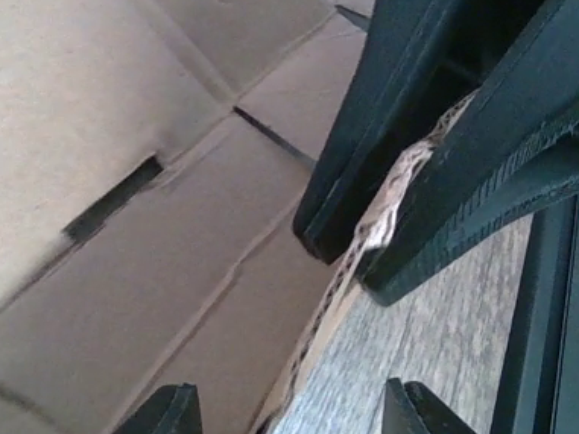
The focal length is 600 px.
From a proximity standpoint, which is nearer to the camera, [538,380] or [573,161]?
[573,161]

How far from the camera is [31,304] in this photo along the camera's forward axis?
113 mm

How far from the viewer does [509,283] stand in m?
0.21

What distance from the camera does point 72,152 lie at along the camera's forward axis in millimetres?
130

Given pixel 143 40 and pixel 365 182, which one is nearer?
pixel 365 182

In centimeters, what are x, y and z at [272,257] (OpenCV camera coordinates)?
(-0.4, 1.0, 15.1)

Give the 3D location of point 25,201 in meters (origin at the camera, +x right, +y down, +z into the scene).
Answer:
(-0.054, -0.003, 0.120)

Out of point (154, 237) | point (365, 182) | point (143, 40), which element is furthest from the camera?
point (143, 40)

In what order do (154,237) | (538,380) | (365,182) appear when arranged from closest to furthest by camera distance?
1. (365,182)
2. (154,237)
3. (538,380)

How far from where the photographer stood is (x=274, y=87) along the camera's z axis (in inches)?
6.99

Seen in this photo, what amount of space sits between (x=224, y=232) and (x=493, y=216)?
6.5cm

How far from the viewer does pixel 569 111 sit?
87 millimetres

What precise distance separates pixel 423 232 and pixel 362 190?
0.049 feet

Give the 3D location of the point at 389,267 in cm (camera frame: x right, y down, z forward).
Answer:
(1.6, 0.8, 9.8)

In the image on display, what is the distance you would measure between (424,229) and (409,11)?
0.119 feet

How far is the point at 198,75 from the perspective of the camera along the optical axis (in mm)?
162

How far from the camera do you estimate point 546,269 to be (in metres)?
0.23

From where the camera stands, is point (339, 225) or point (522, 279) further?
point (522, 279)

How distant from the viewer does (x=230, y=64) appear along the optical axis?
17.1cm

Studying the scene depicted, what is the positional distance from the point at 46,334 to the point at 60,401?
0.01 meters

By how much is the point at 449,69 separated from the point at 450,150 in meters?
0.02

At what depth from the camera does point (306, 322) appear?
148 mm
